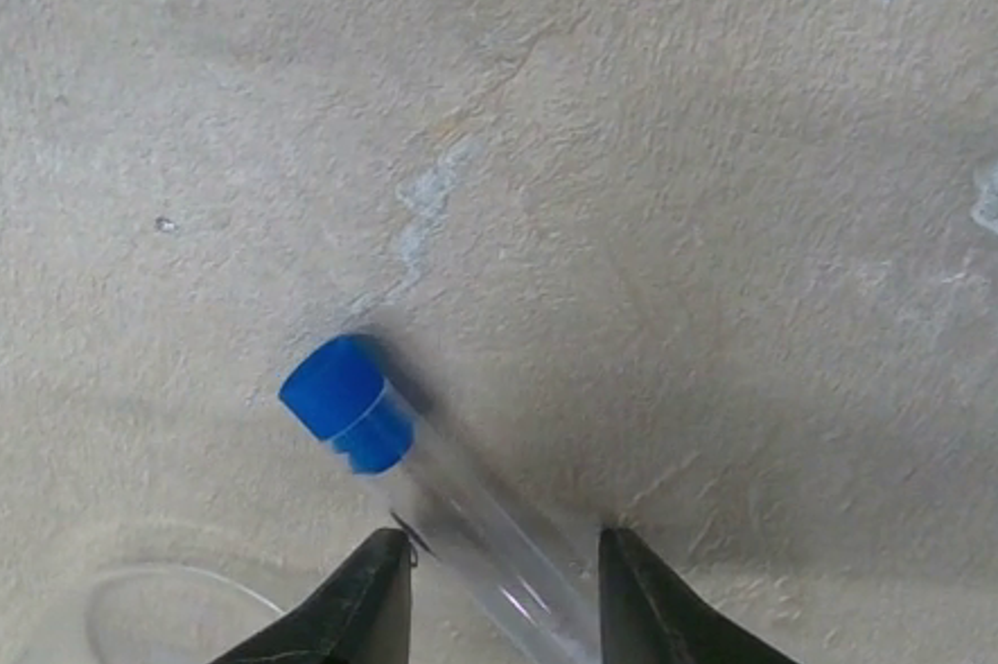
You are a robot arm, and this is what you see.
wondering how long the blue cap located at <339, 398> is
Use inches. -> 0.8 inches
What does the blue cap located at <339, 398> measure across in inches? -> 0.5 inches
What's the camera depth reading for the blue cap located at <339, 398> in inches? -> 5.2 inches
